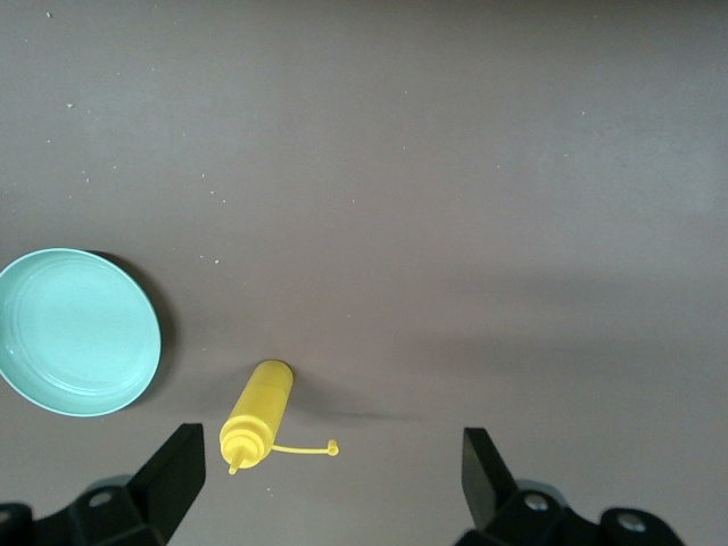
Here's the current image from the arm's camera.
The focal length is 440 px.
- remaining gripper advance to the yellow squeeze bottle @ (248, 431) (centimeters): 21
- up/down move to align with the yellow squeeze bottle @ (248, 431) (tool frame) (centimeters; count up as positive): -10
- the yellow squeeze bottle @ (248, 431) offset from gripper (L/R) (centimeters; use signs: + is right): -9
